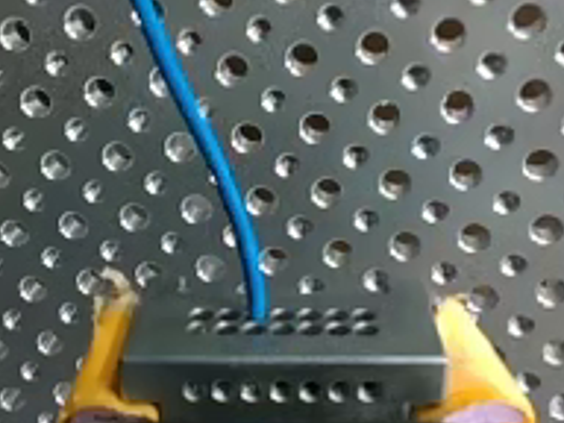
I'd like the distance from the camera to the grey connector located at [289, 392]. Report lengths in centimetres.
11.0 centimetres
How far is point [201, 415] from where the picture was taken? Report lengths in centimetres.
11.1 centimetres
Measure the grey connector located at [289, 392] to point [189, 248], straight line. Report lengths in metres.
0.165 metres
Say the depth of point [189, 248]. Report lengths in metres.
0.272 metres
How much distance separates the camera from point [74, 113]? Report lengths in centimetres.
26.0 centimetres
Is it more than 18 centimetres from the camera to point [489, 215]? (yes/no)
Yes
